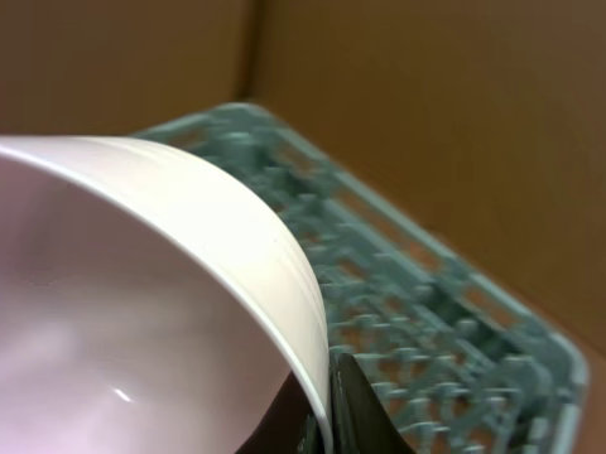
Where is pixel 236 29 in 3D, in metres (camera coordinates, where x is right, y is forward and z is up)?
(-0.096, 0.602, 0.289)

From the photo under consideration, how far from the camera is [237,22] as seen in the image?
23.47 inches

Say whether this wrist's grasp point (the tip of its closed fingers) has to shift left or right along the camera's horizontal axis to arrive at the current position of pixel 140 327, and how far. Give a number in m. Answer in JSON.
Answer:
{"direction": "left", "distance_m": 0.054}

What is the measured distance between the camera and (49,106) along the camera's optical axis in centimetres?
46.1

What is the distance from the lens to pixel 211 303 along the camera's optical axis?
0.119 m

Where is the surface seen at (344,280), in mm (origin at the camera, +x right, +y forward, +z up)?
(46, 453, -59)

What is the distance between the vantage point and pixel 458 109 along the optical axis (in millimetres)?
502

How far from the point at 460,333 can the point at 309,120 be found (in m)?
0.396

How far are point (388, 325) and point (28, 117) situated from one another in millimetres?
444

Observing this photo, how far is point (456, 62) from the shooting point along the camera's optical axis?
1.573 ft

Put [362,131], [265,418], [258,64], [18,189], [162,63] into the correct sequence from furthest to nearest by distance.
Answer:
[258,64], [362,131], [162,63], [18,189], [265,418]

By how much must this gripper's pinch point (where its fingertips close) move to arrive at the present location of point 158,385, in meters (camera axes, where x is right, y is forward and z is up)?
(-0.048, 0.029, -0.013)

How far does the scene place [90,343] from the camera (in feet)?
0.407

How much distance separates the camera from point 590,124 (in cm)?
41.8

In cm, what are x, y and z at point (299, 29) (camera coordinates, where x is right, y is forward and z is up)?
(-0.4, 59.6, 28.8)

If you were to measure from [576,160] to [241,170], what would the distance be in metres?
0.395

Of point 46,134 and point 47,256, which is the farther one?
point 46,134

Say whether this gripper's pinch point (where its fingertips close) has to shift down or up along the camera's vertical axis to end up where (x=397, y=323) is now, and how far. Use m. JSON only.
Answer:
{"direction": "down", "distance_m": 0.070}

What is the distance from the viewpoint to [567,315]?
0.526 metres

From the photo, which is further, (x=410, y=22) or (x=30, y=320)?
(x=410, y=22)

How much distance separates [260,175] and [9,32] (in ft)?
0.920

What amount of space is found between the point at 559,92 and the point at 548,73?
24 millimetres

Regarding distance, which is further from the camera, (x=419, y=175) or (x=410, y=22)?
(x=419, y=175)

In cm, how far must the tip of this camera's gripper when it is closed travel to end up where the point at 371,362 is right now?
32.9

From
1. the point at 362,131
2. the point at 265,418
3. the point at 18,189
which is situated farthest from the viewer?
the point at 362,131

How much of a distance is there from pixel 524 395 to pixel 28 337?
428mm

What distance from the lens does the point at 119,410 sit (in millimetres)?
122
